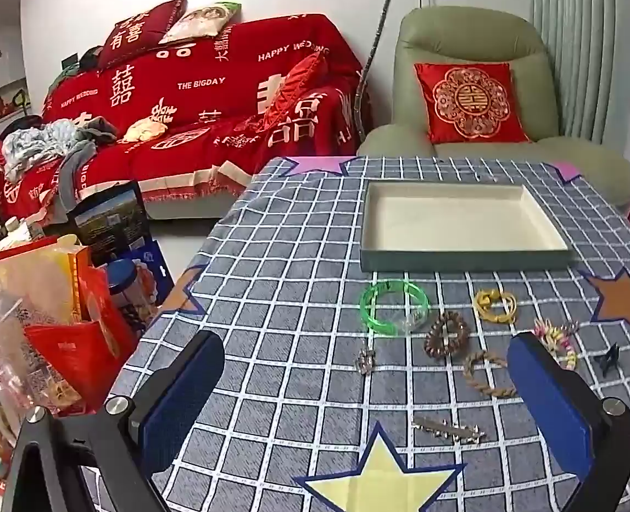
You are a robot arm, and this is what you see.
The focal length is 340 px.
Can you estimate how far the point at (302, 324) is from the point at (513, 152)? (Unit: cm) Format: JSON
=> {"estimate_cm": 103.3}
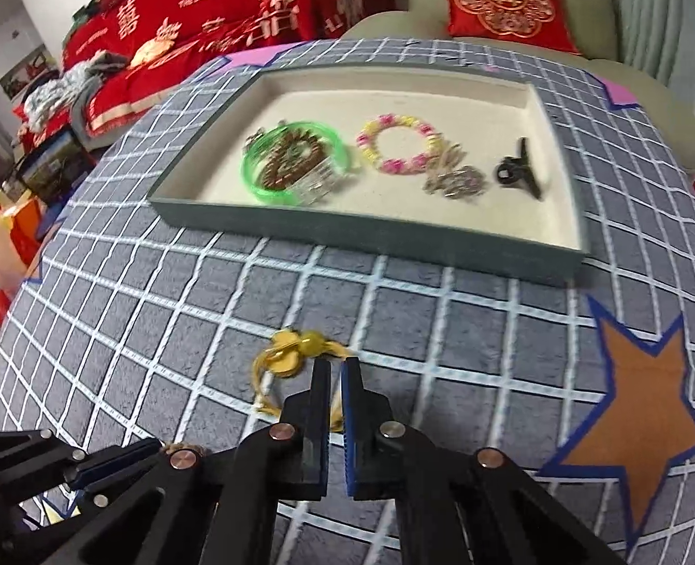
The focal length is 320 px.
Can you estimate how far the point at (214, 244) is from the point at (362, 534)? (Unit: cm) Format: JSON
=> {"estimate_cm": 19.9}
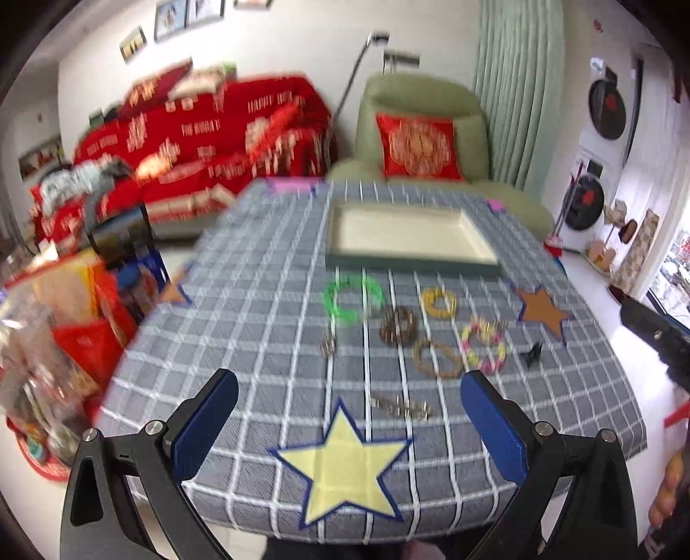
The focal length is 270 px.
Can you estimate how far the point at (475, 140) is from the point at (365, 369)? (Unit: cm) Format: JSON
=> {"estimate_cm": 150.6}
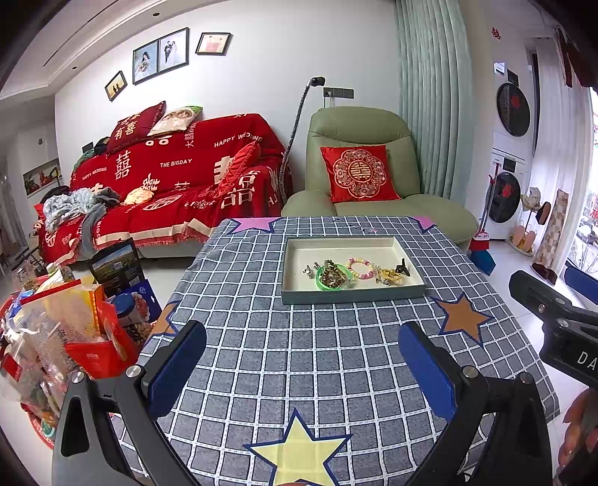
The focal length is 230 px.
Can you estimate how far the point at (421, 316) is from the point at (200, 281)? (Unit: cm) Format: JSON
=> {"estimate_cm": 47.9}
